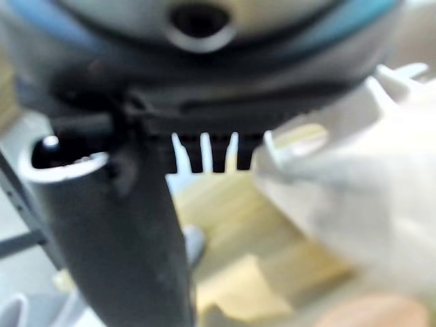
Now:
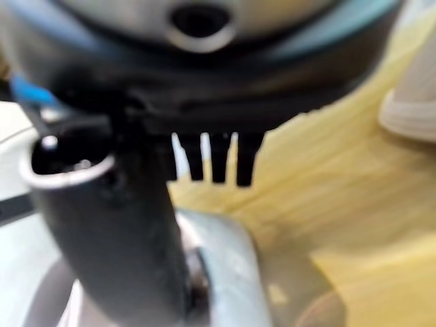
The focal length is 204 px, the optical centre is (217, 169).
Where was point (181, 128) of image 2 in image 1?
on the gripper
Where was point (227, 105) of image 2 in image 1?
on the gripper
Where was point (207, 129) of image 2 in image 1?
on the gripper
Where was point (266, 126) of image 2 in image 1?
on the gripper
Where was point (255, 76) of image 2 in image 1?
on the gripper
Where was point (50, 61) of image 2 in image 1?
on the gripper
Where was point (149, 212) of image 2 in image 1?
on the gripper
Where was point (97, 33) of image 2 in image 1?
on the gripper
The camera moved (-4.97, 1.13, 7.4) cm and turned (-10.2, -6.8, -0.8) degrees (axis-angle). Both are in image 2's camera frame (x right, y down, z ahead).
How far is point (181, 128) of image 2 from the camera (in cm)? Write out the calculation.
Same point in image 1: it moves with the camera, so can't triangulate
Depth by eye ≈ 6.6 cm
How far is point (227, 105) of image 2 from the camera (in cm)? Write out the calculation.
Same point in image 1: it moves with the camera, so can't triangulate
Depth by eye ≈ 5.7 cm
